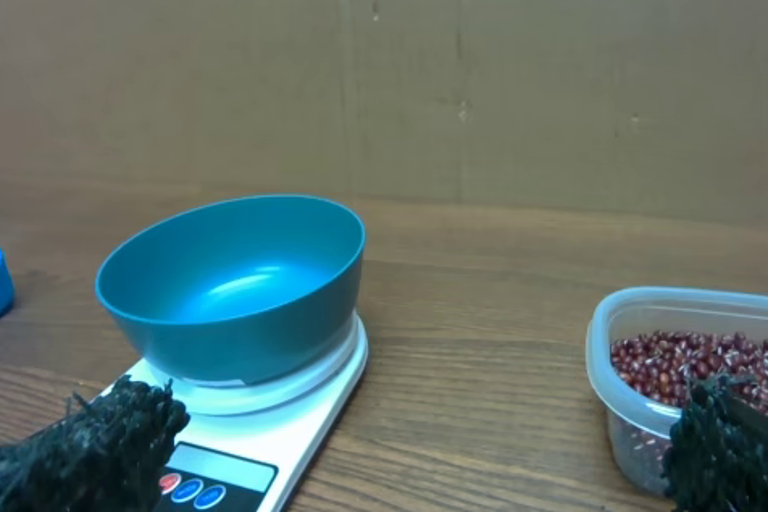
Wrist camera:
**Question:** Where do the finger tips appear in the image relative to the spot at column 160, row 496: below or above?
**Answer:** above

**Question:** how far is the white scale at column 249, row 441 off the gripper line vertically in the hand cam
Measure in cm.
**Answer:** 17 down

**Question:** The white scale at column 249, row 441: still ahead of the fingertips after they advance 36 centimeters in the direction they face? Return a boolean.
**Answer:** false

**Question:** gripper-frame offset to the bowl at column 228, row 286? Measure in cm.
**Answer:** 16 left, 15 down and 27 forward

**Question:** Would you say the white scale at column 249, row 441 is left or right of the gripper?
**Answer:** left

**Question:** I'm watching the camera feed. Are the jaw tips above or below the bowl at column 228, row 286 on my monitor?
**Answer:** below

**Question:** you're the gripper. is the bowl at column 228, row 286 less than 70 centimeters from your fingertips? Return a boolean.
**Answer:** true

